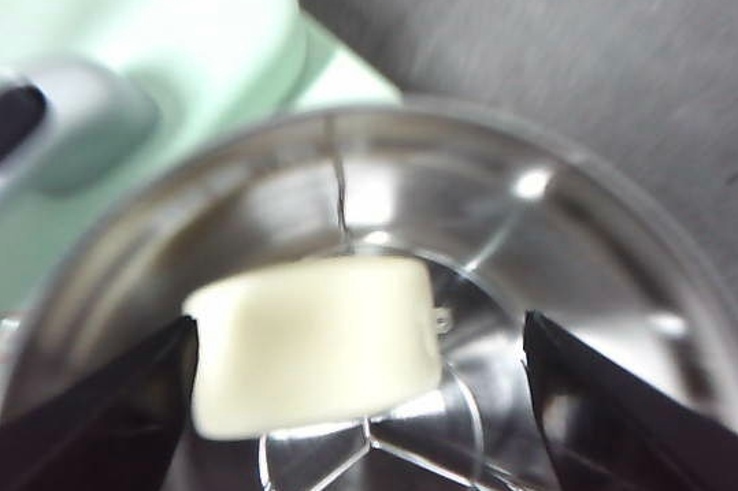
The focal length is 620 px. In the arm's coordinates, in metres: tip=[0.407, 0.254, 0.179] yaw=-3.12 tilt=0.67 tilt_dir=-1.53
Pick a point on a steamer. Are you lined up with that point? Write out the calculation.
Steamer: at (625, 242)
Spot straight below the gripper: (364, 337)
Offset right in the image ≈ 0.052 m
Offset up in the image ≈ 0.019 m
Image right, in the arm's axes = (cos(yaw), sin(yaw)) = (cos(-3.12), sin(-3.12)) = (-1.000, -0.022)
Image up, in the arm's axes = (-sin(yaw), cos(yaw)) = (0.022, -1.000)
Move = offset right · image right + offset up · image up = 0.052 · (-1.000, -0.022) + 0.019 · (0.022, -1.000) = (-0.052, -0.020) m
Target = tip + move = (0.407, 0.254) + (-0.052, -0.020) = (0.355, 0.234) m
Length of the move = √((-0.052)² + (-0.020)²) = 0.056 m
Lined up (within 0.02 m)? 0.056 ≥ 0.02, so no
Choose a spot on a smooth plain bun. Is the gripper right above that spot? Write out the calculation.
Smooth plain bun: at (315, 342)
Spot straight below the gripper: (364, 337)
Offset right in the image ≈ -0.011 m
Offset up in the image ≈ -0.001 m
Image right, in the arm's axes = (cos(yaw), sin(yaw)) = (cos(-3.12), sin(-3.12)) = (-1.000, -0.022)
Image up, in the arm's axes = (-sin(yaw), cos(yaw)) = (0.022, -1.000)
Move = offset right · image right + offset up · image up = -0.011 · (-1.000, -0.022) + (-0.001) · (0.022, -1.000) = (0.011, 0.001) m
Target = tip + move = (0.407, 0.254) + (0.011, 0.001) = (0.418, 0.255) m
Length of the move = √(0.011² + 0.001²) = 0.011 m
Lined up (within 0.02 m)? 0.011 < 0.02, so yes
